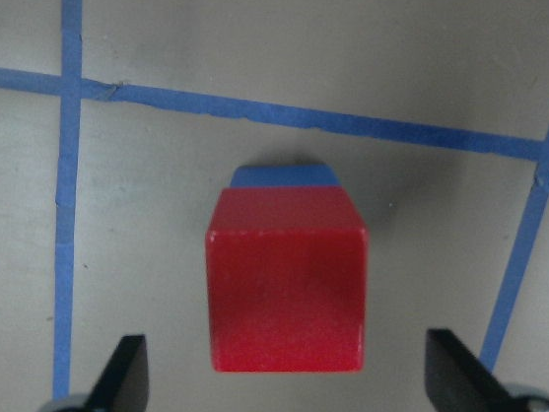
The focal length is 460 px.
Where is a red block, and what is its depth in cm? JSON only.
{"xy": [288, 247], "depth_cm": 13.6}
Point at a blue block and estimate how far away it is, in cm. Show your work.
Location: (297, 175)
Edge pixels: (232, 177), (334, 175)
Span in pixels = sqrt((334 - 232)^2 + (177 - 175)^2) = 102 px
Actual span: about 4.7 cm
Depth = focal length * actual span / span in pixels = 460 * 4.7 / 102 = 21.2 cm
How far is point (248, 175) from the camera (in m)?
0.215
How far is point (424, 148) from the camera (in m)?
0.224
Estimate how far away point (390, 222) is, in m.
0.235
